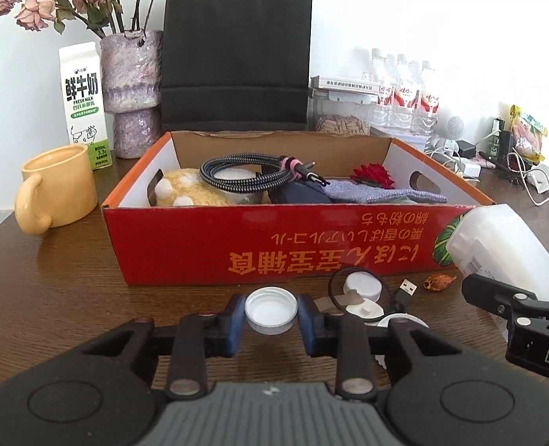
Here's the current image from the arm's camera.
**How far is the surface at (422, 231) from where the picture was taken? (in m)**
0.214 meters

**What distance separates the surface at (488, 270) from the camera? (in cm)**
14.1 centimeters

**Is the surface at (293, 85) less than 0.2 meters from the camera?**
nope

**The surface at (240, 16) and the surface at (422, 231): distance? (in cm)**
43.1 centimeters

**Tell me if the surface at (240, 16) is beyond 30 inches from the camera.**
nope

